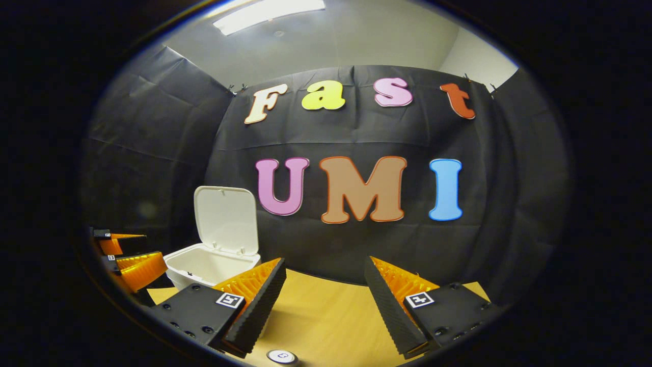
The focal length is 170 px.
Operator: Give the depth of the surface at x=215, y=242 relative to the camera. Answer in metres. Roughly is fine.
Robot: About 0.37m
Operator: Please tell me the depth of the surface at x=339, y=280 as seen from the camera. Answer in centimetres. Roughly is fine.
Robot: About 69cm
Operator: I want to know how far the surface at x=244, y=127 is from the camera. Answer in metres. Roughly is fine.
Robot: About 0.86m
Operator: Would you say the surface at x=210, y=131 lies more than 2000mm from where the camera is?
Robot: No
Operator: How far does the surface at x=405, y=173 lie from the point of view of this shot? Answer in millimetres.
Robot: About 594mm
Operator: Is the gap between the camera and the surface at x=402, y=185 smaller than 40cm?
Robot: No
